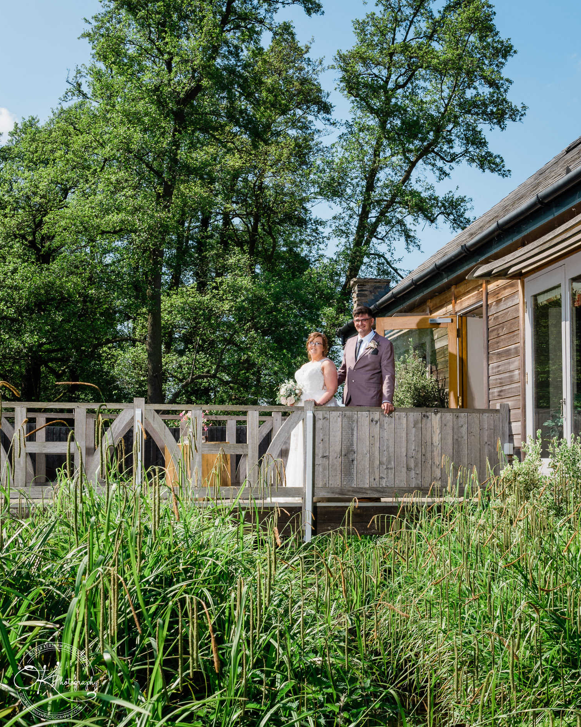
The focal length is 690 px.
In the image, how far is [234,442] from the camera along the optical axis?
8030mm

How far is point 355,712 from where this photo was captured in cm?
237

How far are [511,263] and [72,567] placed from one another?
532 cm

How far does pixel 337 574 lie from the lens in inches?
136

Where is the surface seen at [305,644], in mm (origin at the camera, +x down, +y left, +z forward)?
(1044, -56, 2544)

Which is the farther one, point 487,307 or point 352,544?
point 487,307

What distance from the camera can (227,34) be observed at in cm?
1935

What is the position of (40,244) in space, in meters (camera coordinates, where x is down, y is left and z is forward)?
(-3.14, 6.63, 18.34)

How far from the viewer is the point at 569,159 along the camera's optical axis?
835 cm

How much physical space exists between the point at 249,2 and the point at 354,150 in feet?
17.4

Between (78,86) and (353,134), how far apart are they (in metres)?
8.67

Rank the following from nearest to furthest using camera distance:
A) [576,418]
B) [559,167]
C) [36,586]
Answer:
[36,586] < [576,418] < [559,167]

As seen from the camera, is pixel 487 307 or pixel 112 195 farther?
pixel 112 195

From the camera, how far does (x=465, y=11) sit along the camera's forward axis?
22.1m

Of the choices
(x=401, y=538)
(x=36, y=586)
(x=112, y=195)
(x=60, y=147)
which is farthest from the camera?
(x=60, y=147)

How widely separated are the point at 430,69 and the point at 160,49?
946 cm

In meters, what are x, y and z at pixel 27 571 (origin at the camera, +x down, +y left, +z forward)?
(0.69, 0.88, 2.30)

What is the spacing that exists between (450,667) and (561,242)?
4.04 m

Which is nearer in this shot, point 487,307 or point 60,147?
point 487,307

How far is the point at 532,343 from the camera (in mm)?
7275

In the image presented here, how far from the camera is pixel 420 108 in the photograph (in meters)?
22.2

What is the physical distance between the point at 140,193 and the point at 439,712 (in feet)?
51.6

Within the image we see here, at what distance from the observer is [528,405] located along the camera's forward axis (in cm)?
731
